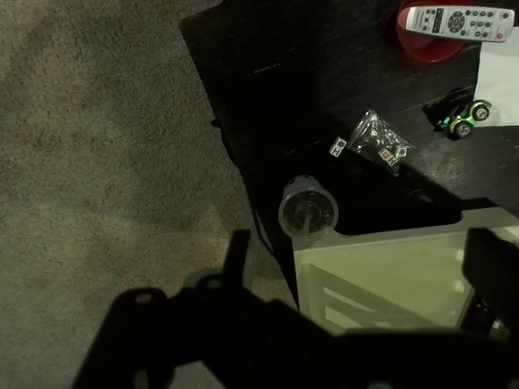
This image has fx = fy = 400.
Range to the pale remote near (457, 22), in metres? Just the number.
0.609
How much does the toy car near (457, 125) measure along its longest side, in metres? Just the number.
0.078
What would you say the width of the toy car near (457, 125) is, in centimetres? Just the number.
4.7
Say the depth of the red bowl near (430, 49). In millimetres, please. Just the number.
656
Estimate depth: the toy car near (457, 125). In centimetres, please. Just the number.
66.7
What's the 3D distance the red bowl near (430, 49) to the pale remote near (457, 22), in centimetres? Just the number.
5.8
